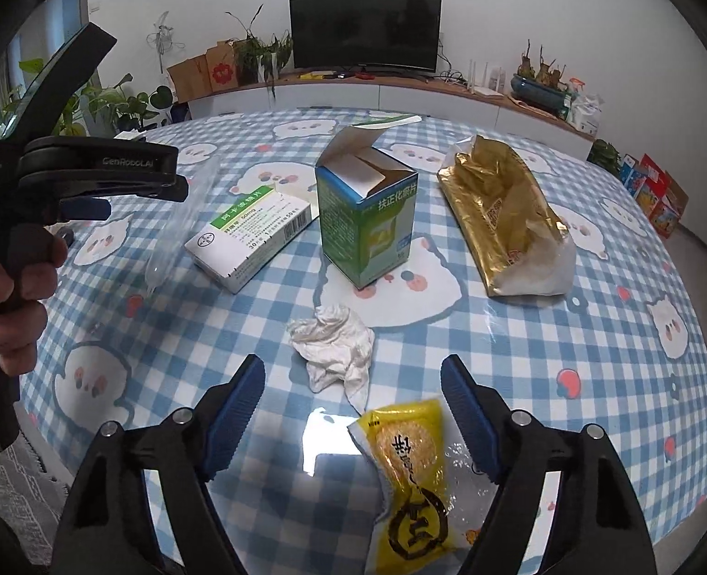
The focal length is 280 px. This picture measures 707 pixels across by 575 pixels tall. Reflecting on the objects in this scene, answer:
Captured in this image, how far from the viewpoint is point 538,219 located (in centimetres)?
15.0

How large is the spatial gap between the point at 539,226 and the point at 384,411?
0.474 ft

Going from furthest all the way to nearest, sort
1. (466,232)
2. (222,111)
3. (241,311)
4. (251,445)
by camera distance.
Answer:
(222,111) → (466,232) → (241,311) → (251,445)

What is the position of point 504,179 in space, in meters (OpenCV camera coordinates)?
(0.128, -0.092, 0.205)

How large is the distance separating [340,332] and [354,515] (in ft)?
0.330

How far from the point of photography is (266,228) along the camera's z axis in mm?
203

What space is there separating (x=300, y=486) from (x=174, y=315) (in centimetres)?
14.9

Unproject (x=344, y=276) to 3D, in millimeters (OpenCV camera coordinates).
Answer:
(-6, -8, 202)

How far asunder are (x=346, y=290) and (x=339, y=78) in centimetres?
131.1

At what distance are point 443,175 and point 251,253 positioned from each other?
0.652ft

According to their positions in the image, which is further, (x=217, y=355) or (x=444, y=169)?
(x=444, y=169)

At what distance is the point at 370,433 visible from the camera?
124 millimetres

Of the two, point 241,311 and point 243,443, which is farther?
point 241,311

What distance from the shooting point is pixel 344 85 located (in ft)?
3.545

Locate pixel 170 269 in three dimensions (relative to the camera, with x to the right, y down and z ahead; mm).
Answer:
(-160, -15, 210)

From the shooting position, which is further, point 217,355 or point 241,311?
point 241,311

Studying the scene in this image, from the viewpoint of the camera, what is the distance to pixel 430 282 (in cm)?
19.9

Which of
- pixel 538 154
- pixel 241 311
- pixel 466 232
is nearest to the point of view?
pixel 241 311

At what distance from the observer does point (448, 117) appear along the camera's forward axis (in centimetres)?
110.9

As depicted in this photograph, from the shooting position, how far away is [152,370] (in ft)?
0.505

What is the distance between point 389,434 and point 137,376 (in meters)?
0.173

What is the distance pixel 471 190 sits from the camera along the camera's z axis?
0.808 ft

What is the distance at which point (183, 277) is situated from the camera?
20.4cm
